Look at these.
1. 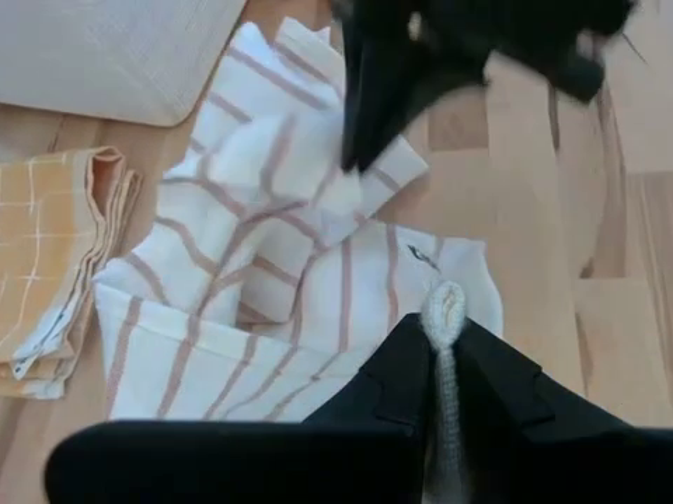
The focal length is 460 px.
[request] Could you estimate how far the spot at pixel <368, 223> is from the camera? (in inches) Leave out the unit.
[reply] 12.3
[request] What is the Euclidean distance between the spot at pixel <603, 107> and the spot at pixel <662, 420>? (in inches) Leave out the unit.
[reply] 8.4
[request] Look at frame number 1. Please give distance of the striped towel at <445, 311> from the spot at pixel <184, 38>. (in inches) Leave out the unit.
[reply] 14.5
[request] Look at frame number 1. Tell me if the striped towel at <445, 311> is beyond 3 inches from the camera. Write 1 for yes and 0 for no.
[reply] 1
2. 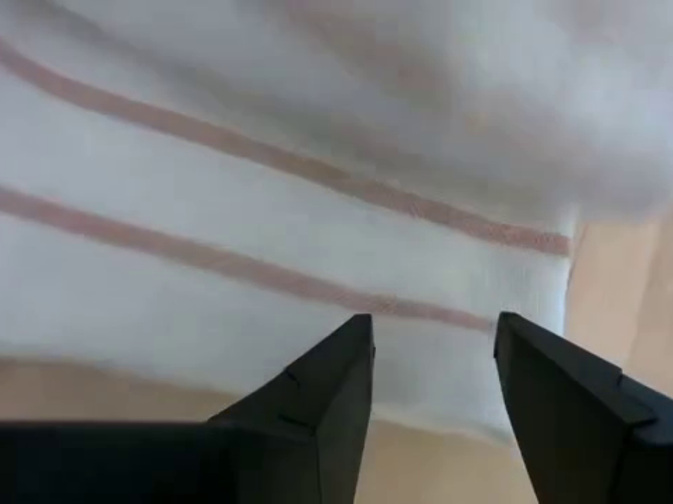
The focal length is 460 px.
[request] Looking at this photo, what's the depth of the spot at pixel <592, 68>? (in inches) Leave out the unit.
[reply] 6.6
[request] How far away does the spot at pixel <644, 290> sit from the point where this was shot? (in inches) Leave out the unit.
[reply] 6.4
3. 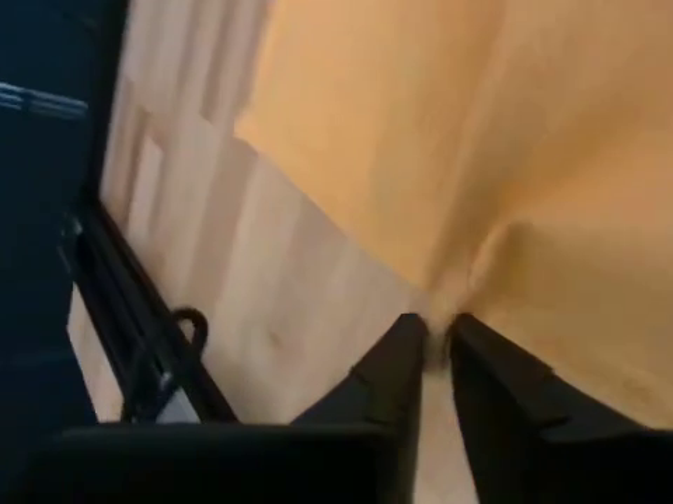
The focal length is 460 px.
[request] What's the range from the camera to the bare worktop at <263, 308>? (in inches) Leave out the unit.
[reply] 9.7
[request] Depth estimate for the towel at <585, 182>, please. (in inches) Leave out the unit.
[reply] 4.8
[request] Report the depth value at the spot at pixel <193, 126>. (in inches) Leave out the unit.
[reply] 12.6
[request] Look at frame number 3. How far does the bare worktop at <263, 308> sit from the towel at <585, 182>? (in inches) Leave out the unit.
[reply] 6.8
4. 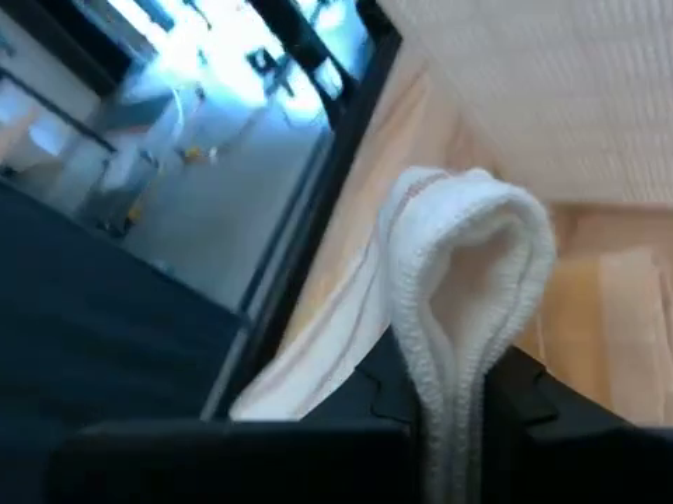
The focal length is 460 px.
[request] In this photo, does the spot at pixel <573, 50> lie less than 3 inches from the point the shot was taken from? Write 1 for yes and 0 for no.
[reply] 0
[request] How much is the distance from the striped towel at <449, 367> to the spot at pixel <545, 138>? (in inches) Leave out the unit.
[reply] 6.4
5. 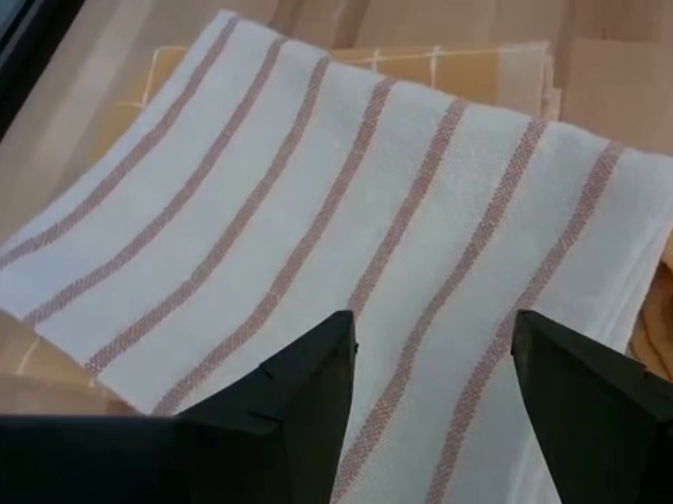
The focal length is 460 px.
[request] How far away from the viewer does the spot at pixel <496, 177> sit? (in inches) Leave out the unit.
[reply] 7.0
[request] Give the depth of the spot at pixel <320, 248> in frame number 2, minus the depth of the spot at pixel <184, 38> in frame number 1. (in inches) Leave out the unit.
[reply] -9.4
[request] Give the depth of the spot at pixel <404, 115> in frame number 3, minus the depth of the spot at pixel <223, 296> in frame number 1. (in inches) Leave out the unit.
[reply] -3.1
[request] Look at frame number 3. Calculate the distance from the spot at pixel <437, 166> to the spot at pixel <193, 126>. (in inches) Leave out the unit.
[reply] 8.5
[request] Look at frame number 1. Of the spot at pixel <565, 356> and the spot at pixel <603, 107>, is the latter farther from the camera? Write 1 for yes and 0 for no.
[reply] 1
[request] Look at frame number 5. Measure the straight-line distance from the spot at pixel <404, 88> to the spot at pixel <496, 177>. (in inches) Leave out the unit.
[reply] 2.3
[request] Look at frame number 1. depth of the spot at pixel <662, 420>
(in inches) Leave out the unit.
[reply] 8.9
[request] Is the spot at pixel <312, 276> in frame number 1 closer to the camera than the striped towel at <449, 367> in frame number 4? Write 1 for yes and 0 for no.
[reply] 0
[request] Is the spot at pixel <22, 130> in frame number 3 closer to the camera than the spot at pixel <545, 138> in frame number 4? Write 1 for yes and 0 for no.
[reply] 0
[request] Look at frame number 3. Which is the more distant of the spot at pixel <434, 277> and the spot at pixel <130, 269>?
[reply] spot at pixel <130, 269>
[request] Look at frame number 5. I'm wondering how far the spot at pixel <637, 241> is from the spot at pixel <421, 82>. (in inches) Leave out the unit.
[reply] 4.9
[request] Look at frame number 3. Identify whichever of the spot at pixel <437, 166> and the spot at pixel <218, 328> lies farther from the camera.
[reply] spot at pixel <218, 328>
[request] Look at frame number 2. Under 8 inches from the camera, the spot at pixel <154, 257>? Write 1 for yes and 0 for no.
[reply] 1
